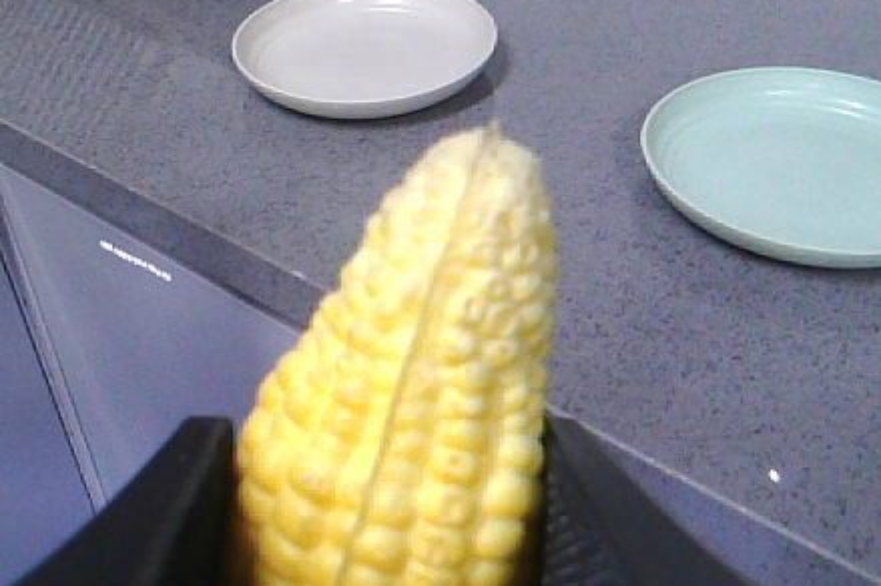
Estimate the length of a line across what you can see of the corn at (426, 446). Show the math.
True size ~ 3.2 cm
Opposite edges: (242, 435), (540, 453)
Size in pixels = sqrt((540 - 242)**2 + (453 - 435)**2) = 299 px
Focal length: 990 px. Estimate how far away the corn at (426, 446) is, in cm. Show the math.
Depth = focal length * true size / size in pixels = 990 * 3.2 / 299 = 10.6 cm
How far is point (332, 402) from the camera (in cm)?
10.1
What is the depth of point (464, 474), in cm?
9.9
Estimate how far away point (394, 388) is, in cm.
9.9
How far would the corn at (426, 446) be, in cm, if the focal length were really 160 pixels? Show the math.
Depth = focal length * true size / size in pixels = 160 * 3.2 / 299 = 1.7 cm
